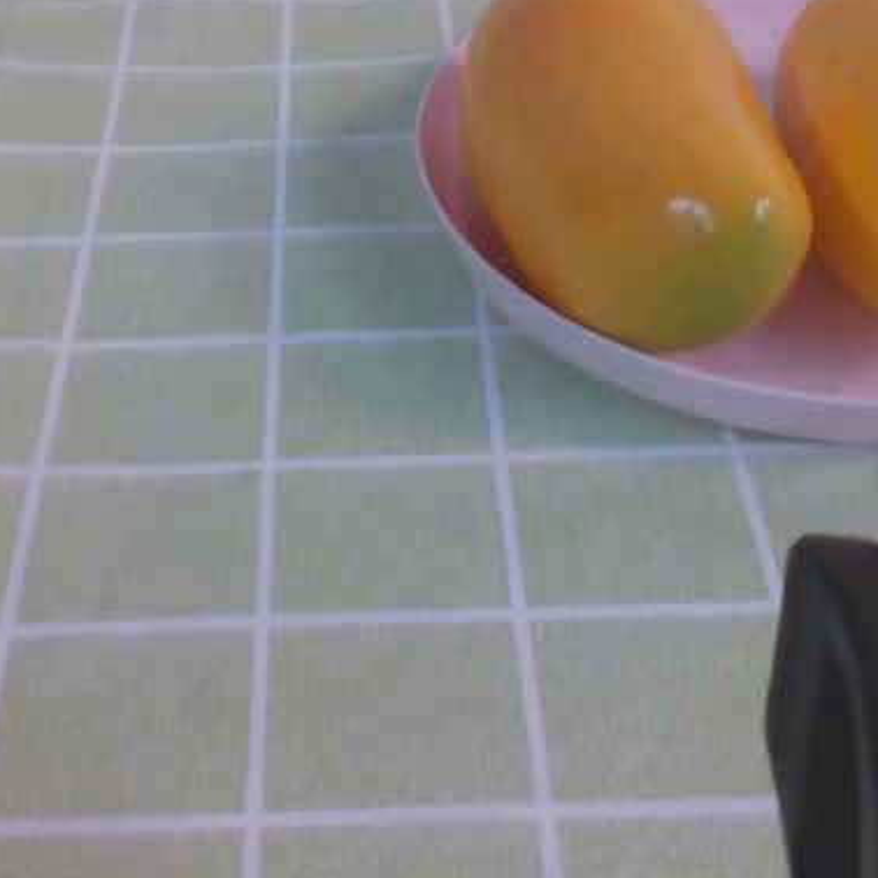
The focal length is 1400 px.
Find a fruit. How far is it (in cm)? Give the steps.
Location: (628, 152)
Opposite edges: (493, 219), (757, 92)
Size in the image = √((757 − 493)² + (219 − 92)²) = 293 px
True size ≈ 6.1 cm
Distance = focal length × true size / size in the image = 1400 × 6.1 / 293 = 29.1 cm
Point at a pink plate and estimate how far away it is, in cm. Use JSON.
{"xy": [825, 382], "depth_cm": 29.9}
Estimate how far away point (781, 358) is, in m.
0.305
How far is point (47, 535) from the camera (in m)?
0.281
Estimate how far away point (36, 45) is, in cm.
42.6
